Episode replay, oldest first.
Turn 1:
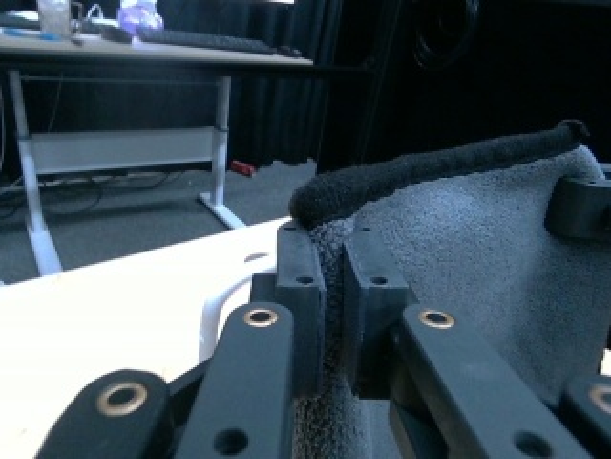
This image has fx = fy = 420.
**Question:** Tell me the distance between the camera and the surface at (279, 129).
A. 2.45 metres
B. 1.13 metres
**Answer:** A. 2.45 metres

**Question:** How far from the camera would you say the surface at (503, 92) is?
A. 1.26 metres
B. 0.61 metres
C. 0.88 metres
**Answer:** A. 1.26 metres

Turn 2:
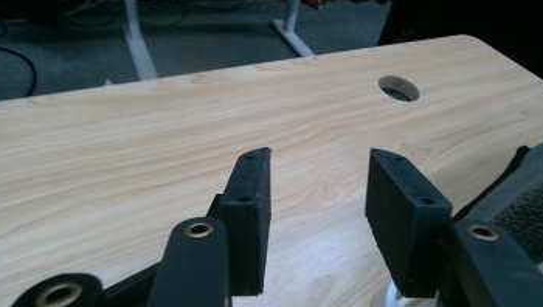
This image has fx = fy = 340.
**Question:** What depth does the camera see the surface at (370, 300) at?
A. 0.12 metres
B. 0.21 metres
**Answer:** B. 0.21 metres

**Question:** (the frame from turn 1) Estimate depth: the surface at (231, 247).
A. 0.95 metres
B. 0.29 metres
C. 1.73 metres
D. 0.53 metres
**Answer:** D. 0.53 metres

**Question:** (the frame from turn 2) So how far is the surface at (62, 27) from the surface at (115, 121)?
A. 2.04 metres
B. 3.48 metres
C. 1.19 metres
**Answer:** C. 1.19 metres

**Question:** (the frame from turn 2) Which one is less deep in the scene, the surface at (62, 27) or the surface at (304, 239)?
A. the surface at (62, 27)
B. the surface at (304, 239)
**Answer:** B. the surface at (304, 239)

